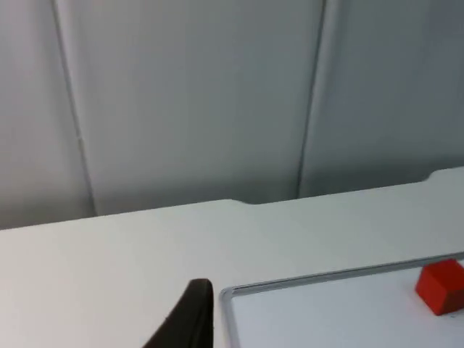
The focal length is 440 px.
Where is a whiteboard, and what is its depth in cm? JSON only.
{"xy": [375, 309], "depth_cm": 60.1}
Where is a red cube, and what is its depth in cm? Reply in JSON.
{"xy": [440, 283], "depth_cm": 57.7}
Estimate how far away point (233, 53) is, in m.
0.712
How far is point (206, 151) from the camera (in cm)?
80.9
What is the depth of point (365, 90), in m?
0.794
